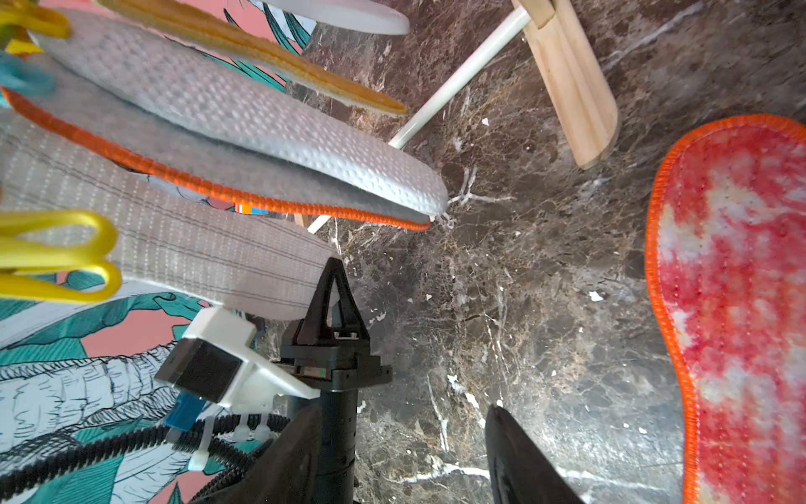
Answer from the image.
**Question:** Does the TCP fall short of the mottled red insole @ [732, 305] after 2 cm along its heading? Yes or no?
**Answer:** yes

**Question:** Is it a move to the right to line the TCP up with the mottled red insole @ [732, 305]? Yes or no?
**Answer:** yes

